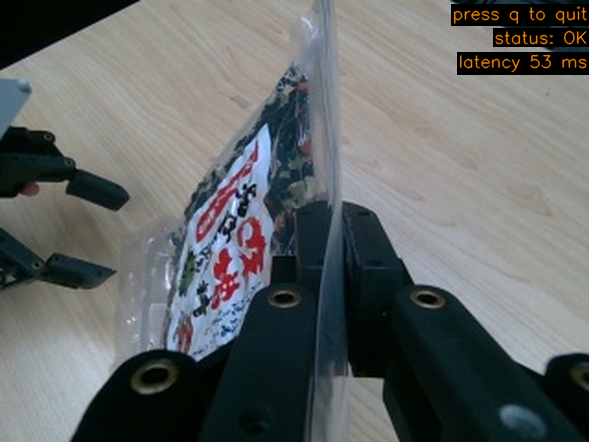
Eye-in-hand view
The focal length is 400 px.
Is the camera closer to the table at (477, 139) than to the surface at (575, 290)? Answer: no
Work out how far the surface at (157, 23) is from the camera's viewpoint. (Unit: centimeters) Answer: 46.8 cm
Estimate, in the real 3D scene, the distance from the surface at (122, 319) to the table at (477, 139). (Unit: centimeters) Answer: 32.8 cm
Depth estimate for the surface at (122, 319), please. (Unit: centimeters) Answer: 29.2 cm
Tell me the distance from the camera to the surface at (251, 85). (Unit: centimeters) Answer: 40.6 cm
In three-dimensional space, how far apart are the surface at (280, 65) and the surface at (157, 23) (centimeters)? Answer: 16.9 cm
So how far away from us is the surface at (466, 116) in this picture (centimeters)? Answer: 36.6 cm
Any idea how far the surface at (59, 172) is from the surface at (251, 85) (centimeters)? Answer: 20.3 cm
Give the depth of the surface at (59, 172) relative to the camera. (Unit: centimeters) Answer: 27.8 cm
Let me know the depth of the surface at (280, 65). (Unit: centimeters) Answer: 41.9 cm
